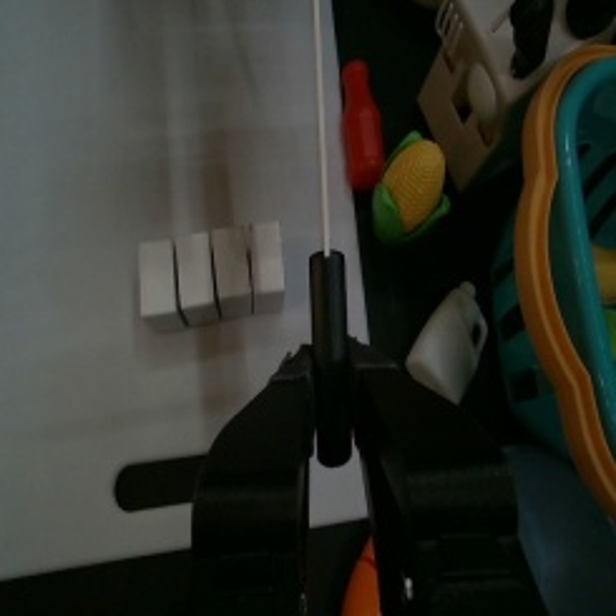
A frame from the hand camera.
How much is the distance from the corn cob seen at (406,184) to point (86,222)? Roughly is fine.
Close to 24 cm.
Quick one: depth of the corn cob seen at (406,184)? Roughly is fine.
Depth: 27 cm.
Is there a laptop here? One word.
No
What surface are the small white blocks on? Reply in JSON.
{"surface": "white board"}
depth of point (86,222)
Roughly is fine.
The depth is 30 cm.
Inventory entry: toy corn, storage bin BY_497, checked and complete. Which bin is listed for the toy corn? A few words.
Storage bin BY_497
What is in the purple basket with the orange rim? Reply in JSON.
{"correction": "the basket with the orange rim is teal, not purple", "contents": "something yellow and something green, partly visible"}
